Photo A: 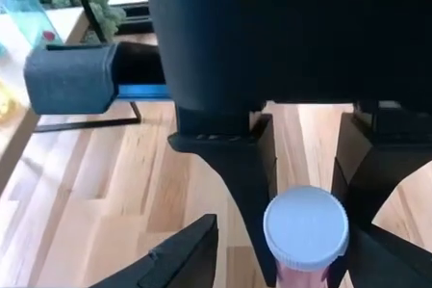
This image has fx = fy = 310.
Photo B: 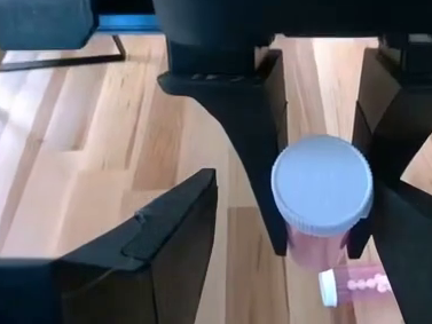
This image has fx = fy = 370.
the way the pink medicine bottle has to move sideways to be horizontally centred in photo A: left.
